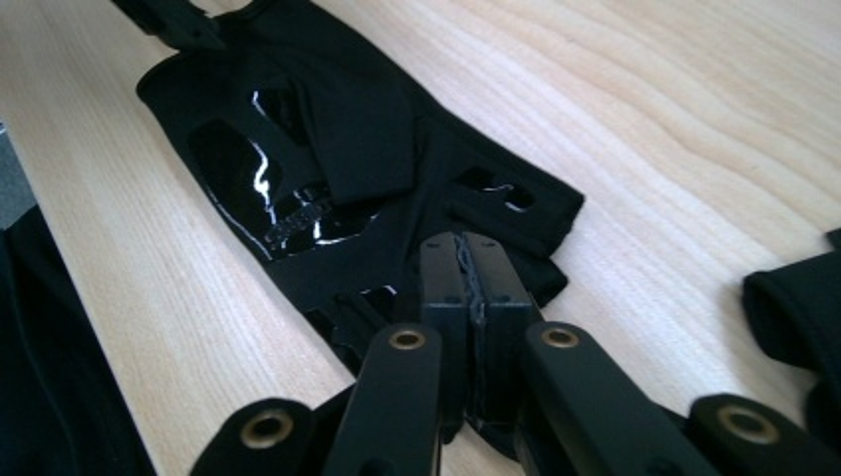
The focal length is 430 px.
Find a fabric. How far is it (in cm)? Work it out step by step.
Location: (340, 169)
Endpoints: (262, 262), (439, 106)
Span in pixels = √((439 - 262)² + (262 - 106)²) = 236 px
True span ≈ 9.2 cm
Distance from the camera = focal length × true span / span in pixels = 430 × 9.2 / 236 = 16.8 cm
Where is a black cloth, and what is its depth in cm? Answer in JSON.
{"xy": [68, 433], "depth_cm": 18.0}
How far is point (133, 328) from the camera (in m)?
0.165
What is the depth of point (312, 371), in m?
0.152
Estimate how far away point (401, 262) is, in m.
0.146
